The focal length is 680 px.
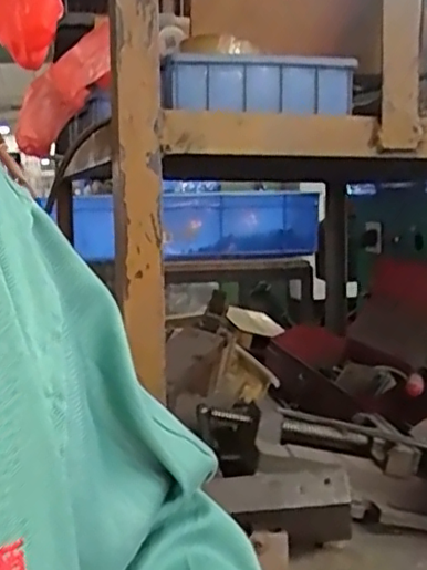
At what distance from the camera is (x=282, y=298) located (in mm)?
2752

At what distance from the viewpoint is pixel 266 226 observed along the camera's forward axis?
158.9 centimetres

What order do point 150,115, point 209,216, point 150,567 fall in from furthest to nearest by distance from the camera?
1. point 209,216
2. point 150,115
3. point 150,567

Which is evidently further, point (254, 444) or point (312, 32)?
point (254, 444)

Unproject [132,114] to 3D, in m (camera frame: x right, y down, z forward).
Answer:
(-0.052, -0.110, 0.432)

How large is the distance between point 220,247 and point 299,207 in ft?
0.643

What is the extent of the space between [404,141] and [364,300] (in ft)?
3.221

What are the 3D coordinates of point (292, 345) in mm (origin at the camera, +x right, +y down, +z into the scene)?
(147, 113, 1293)

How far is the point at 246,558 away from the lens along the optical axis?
0.302 metres

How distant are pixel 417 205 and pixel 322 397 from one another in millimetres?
383

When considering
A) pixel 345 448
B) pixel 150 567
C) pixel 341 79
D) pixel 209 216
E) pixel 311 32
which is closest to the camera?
pixel 150 567

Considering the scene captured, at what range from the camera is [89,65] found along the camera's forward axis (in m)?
0.560

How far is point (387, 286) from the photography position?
4.147 ft

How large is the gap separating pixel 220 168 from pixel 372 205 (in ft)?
1.254

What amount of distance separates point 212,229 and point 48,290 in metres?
1.329

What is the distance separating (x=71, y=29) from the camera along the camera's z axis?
2.938 feet

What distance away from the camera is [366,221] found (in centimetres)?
138.4

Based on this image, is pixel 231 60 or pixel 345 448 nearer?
pixel 231 60

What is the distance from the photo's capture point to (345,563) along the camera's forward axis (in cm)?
61.4

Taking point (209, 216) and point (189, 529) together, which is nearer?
point (189, 529)

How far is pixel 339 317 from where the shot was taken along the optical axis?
137.7 centimetres

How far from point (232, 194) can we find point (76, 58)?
3.111ft

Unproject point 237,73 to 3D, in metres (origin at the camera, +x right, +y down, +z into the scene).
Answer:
(0.016, -0.144, 0.460)
